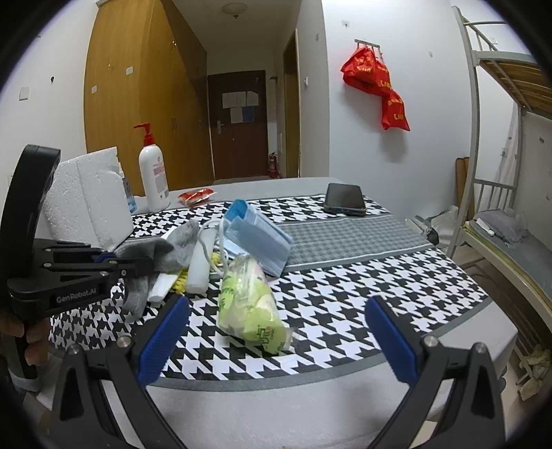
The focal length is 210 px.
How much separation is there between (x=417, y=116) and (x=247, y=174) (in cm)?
314.0

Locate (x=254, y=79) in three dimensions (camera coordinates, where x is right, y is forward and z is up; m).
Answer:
(-0.386, 2.996, 2.745)

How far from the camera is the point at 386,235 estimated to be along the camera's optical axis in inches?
11.16

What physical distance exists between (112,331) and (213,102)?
3973 mm

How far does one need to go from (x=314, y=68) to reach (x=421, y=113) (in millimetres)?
899

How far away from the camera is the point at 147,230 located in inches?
13.03

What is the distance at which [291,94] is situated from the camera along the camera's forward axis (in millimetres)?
2284

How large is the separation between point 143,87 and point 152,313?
163.3cm

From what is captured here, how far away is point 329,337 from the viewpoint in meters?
0.148

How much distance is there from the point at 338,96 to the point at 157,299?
140.1 centimetres

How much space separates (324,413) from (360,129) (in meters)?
1.462

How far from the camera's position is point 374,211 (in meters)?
0.362

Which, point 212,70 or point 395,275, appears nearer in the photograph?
point 395,275

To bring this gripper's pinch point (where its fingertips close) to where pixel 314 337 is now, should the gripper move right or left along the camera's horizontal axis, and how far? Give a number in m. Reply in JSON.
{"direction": "right", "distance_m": 0.029}

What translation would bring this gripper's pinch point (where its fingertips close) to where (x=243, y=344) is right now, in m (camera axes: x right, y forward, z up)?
(-0.027, 0.017, -0.048)

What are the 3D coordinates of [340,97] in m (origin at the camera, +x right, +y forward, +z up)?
(0.404, 1.085, 0.870)

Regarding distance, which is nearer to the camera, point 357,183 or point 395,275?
point 395,275

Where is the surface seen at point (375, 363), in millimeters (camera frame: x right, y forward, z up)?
(72, 121, -93)

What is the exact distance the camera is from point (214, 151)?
3544 millimetres

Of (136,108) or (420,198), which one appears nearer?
(136,108)

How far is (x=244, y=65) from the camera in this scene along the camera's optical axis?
9.295ft

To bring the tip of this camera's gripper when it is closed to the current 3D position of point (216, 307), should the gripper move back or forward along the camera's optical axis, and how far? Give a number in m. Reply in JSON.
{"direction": "forward", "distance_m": 0.051}

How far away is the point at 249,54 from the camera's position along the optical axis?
2.729 m

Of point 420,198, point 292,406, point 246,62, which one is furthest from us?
point 246,62

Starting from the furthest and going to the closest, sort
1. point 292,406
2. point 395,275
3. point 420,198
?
1. point 420,198
2. point 395,275
3. point 292,406

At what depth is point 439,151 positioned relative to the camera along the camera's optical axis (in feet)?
4.236

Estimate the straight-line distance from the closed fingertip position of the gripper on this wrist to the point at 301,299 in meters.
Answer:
0.067
